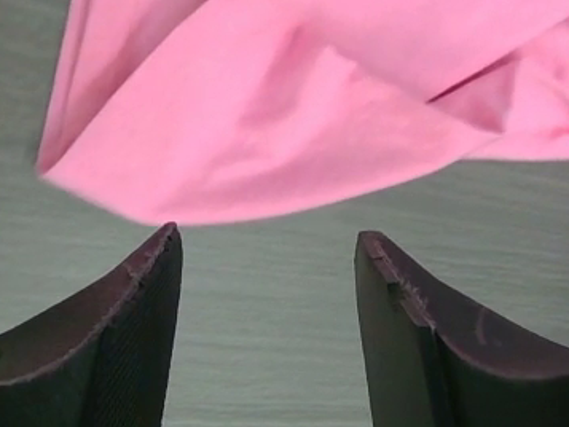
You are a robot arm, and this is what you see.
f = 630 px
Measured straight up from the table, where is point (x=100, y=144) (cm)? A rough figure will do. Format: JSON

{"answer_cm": 2}

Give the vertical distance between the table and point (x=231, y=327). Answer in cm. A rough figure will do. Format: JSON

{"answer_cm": 0}

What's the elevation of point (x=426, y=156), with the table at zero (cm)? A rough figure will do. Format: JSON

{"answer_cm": 3}

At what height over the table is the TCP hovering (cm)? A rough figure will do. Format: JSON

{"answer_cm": 16}

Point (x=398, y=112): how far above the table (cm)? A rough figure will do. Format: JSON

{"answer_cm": 2}

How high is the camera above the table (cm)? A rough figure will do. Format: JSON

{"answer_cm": 30}

